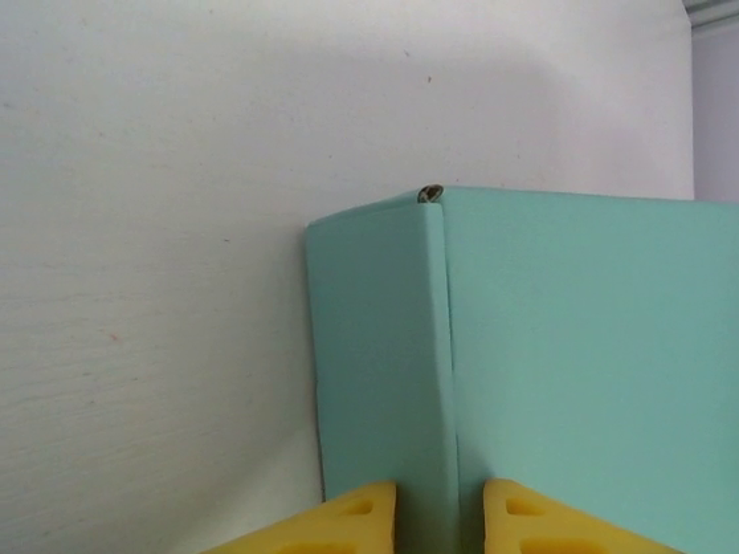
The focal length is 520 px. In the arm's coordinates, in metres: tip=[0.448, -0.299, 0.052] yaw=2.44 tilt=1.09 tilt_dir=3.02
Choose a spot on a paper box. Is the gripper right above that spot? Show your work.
Paper box: pixel (593, 373)
Where the gripper would land: (302, 484)
Error right in the picture ≈ 0.021 m
Error up in the picture ≈ 0.024 m
Picture right, in the arm's axes = (cos(yaw), sin(yaw)) = (cos(2.44), sin(2.44)) = (-0.764, 0.645)
Picture up, in the arm's axes = (-sin(yaw), cos(yaw)) = (-0.645, -0.764)
Move = error right · picture right + error up · picture up = 0.021 · (-0.764, 0.645) + 0.024 · (-0.645, -0.764) = (-0.032, -0.005) m
Goal = tip + move = (0.448, -0.299) + (-0.032, -0.005) = (0.416, -0.304) m
Length of the move = √((-0.032)² + (-0.005)²) = 0.032 m
Lined up (within 0.02 m)? 0.032 ≥ 0.02, so no
